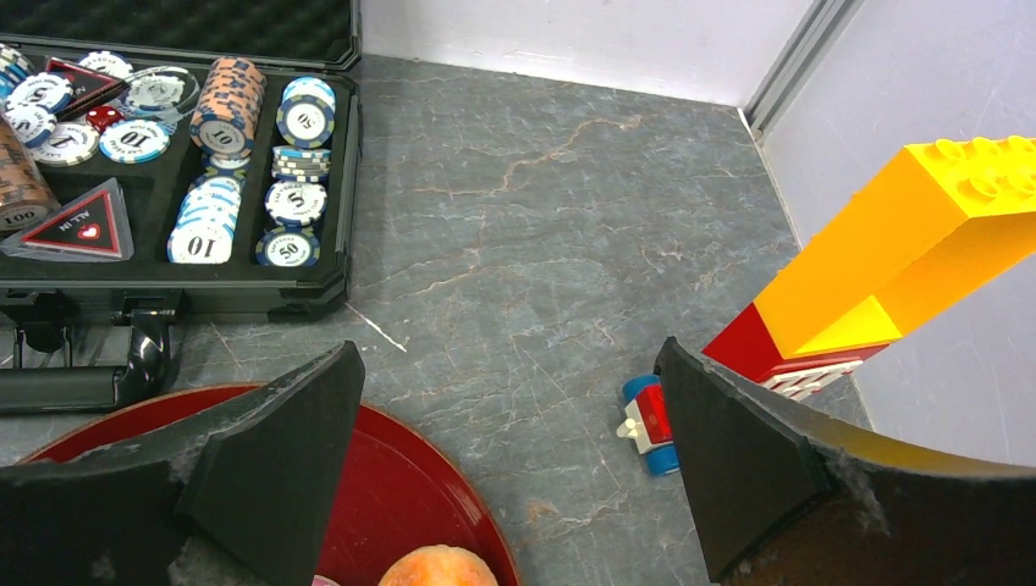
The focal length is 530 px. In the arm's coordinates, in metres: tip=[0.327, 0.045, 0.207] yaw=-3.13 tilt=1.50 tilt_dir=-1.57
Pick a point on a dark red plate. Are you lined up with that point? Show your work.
Dark red plate: at (408, 503)
Going straight down, the gripper lands at: (457, 511)
Gap right in the picture ≈ -0.028 m
Gap up in the picture ≈ 0.004 m
Picture right, in the arm's axes = (cos(yaw), sin(yaw)) = (cos(-3.13), sin(-3.13)) = (-1.000, -0.012)
Picture up, in the arm's axes = (-sin(yaw), cos(yaw)) = (0.012, -1.000)
Move = gap right × picture right + gap up × picture up = -0.028 × (-1.000, -0.012) + 0.004 × (0.012, -1.000) = (0.028, -0.004) m
Target = tip + move = (0.327, 0.045) + (0.028, -0.004) = (0.355, 0.041) m
Length of the move = √(0.028² + (-0.004)²) = 0.028 m
Lined up (within 0.02 m)? 0.028 ≥ 0.02, so no
